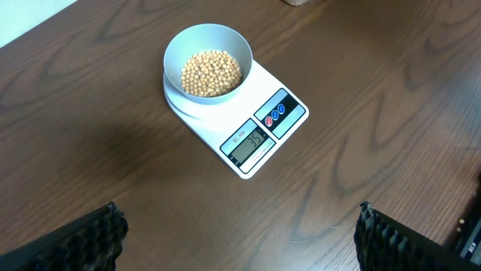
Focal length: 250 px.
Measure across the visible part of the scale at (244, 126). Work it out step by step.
Physical size ≈ 15.4 cm
Edge pixels: (197, 135), (263, 67)
Apparent size = √((263 - 197)² + (135 - 67)²) = 95 px
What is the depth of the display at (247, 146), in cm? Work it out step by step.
Physical size ≈ 5.2 cm
Edge pixels: (236, 158), (260, 134)
Apparent size = √((260 - 236)² + (158 - 134)²) = 34 px
Depth = focal length · physical size / apparent size = 250 · 5.2 / 34 = 38.2 cm
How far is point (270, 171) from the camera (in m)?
0.37
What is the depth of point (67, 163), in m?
0.36
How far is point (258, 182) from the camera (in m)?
0.36
